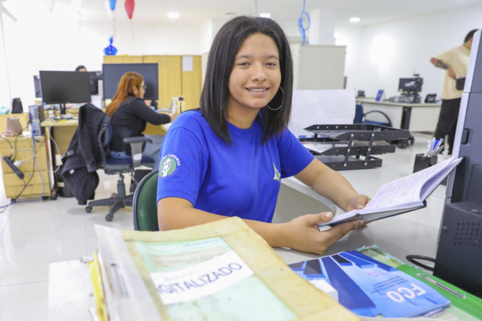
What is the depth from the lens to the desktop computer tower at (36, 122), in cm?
314.3
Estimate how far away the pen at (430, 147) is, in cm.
128.7
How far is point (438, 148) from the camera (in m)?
1.268
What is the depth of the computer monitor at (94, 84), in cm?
431.2
